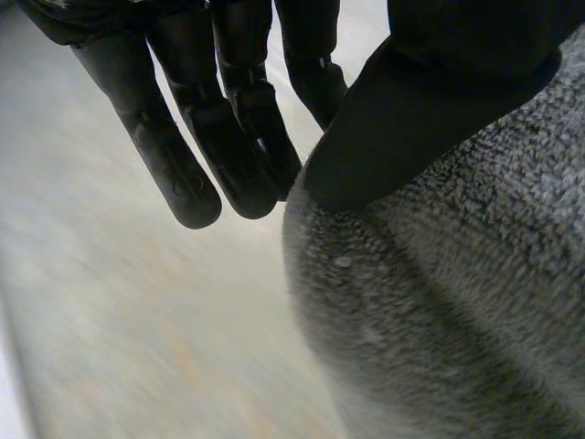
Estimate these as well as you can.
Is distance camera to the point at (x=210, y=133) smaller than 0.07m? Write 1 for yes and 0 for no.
0

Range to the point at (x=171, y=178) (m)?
approx. 0.120m

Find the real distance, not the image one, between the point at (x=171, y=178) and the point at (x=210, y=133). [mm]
approx. 23mm

